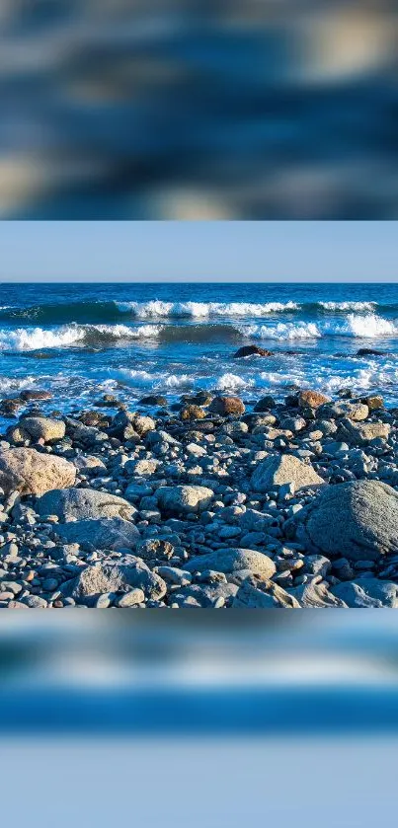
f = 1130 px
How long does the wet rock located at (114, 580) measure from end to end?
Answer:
around 44 centimetres
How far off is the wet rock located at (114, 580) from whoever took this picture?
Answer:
around 495 centimetres
